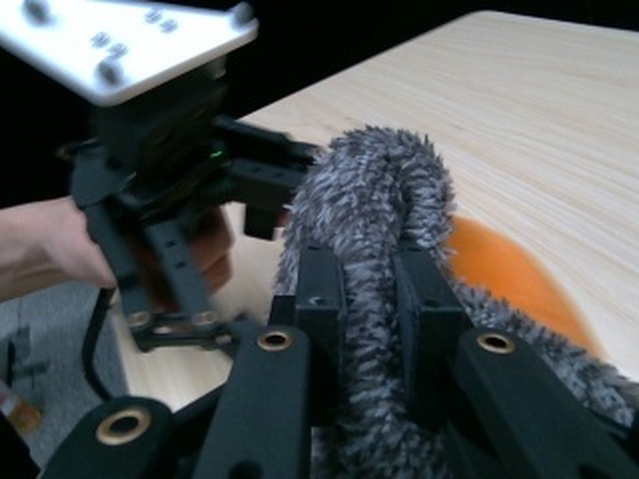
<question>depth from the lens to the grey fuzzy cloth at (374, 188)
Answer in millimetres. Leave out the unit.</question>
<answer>98</answer>
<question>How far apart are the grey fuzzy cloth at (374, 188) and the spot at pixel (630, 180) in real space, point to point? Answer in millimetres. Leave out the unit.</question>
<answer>294</answer>
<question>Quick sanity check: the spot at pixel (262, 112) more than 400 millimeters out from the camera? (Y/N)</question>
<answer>Y</answer>
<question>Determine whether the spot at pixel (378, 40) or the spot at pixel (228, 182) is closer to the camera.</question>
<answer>spot at pixel (228, 182)</answer>
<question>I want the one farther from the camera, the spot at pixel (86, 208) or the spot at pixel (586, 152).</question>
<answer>spot at pixel (586, 152)</answer>
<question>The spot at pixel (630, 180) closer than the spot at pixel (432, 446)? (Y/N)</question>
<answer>N</answer>
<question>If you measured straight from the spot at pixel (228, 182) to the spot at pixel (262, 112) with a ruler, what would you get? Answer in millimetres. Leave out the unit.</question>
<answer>364</answer>
